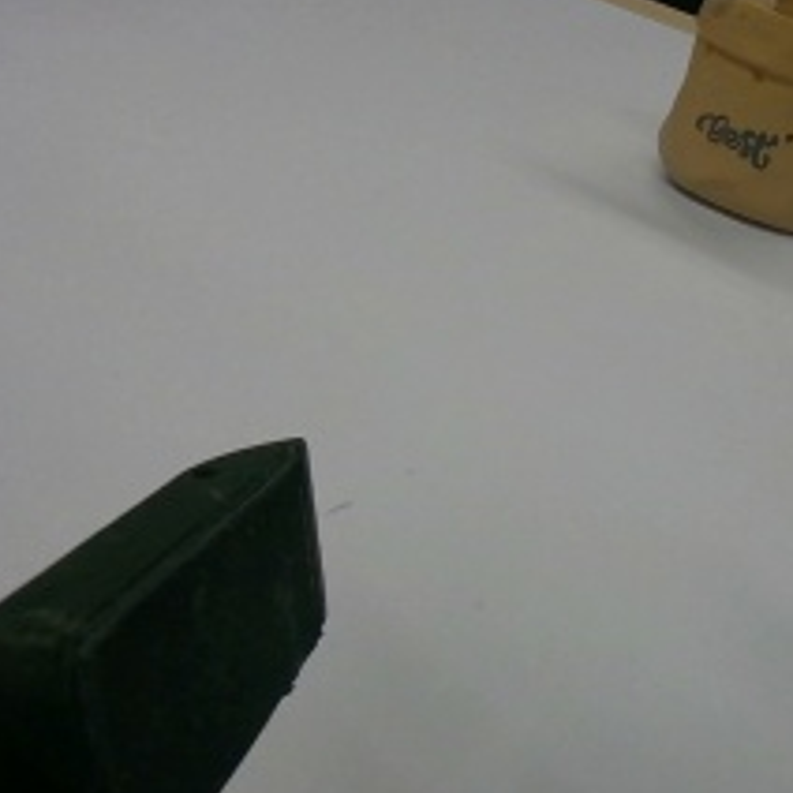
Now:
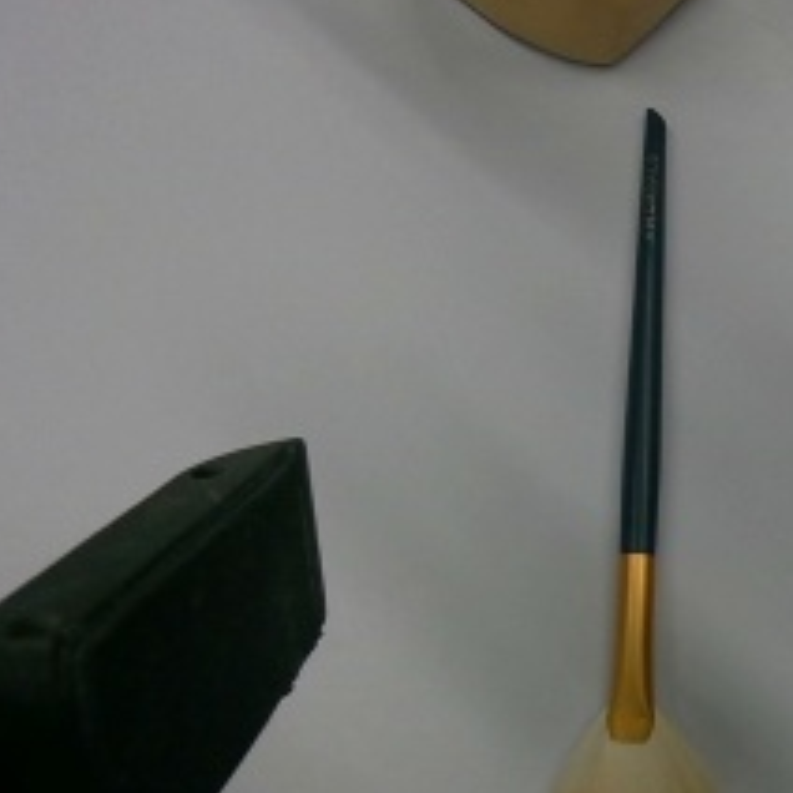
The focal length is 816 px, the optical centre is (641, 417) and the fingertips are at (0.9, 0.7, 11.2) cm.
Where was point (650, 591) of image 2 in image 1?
out of view
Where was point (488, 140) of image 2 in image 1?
[745, 264]
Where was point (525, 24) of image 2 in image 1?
[758, 206]
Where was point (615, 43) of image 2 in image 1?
out of view
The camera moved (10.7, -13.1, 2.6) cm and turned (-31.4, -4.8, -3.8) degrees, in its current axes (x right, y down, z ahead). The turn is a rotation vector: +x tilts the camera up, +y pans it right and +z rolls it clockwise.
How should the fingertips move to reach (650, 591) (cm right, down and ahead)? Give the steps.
In image 1: out of view, so can't triangulate
Depth ≈ 16.5 cm
Right of the camera = (x - centre x) * depth / focal length = (650 - 641) * 16.5 / 816 = 0.2 cm
Down from the camera = (y - centre y) * depth / focal length = (591 - 417) * 16.5 / 816 = 3.5 cm
Offset = (right, down, depth) - fingertips = (0.2, 3.5, 16.5) - (0.9, 0.7, 11.2) = (-0.7, 2.8, 5.3) cm
Would closing now pinch that exact spot? no
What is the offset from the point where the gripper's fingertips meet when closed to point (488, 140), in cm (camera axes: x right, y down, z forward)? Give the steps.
In image 1: (745, 264)
Lens distortion: small
With the camera's turn undone = (745, 264) rotated by (31.4, 4.8, 3.8) degrees = (895, -313)
Shift in y = -313 - 140 = -453 px
Pixels from centre = -313 - 417 = -730 px
Depth = (focal length * move down - pixels from centre * move ahead) / shift = (816 * (-13.1) - (-730) * 2.6) / (-453) = (-10689.6 - (-1898)) / (-453) = -8791.6 / (-453) = 19.4 cm
Right of the camera = (x - centre x) * depth / focal length = (488 - 641) * 19.4 / 816 = -3.6 cm
Down from the camera = (y - centre y) * depth / focal length = (140 - 417) * 19.4 / 816 = -6.6 cm
Offset = (right, down, depth) - fingertips = (-3.6, -6.6, 19.4) - (0.9, 0.7, 11.2) = (-4.5, -7.3, 8.2) cm
Would closing now pinch that exact spot? no
